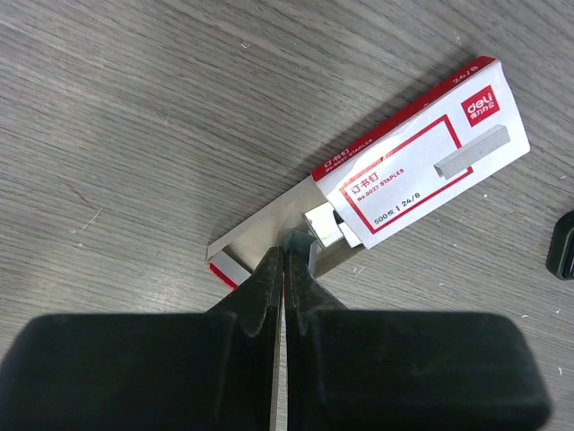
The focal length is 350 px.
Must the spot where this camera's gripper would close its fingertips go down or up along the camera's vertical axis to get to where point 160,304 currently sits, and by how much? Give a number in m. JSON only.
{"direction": "down", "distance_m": 0.024}

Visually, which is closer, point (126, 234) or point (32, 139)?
point (32, 139)

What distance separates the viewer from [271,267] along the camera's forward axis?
0.119 meters

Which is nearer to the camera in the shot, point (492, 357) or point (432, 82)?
point (492, 357)

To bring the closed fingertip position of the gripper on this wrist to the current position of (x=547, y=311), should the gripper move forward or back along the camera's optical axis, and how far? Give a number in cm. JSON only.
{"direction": "forward", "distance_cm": 4.0}

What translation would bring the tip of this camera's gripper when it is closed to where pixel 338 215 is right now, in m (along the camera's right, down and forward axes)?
(0.022, -0.018, -0.010)

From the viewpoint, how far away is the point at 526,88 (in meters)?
0.124

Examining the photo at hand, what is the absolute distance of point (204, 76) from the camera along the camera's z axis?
0.113 metres

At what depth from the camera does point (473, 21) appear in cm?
11.1

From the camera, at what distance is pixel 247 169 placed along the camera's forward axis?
0.430ft

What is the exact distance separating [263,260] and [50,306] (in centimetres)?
10.6

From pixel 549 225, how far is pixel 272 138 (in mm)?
132

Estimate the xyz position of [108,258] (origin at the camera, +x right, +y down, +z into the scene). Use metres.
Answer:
(-0.075, 0.017, 0.146)

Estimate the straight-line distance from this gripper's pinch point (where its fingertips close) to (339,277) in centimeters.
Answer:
3.1

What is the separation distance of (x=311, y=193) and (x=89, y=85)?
0.270 feet

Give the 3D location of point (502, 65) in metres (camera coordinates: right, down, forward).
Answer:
(0.074, -0.052, 0.119)

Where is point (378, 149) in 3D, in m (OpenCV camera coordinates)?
(0.031, -0.023, 0.119)

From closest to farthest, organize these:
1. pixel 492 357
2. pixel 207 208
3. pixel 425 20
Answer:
pixel 492 357, pixel 425 20, pixel 207 208

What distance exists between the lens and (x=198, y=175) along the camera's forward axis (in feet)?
0.428

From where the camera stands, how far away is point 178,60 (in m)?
0.110

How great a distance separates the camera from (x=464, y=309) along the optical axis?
183mm

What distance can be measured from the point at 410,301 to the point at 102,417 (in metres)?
0.168

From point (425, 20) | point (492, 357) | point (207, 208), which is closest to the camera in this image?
point (492, 357)

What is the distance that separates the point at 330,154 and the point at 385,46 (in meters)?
0.040

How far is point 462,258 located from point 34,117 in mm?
180

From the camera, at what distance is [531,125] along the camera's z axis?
13.2cm

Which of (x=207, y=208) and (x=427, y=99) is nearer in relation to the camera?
(x=427, y=99)
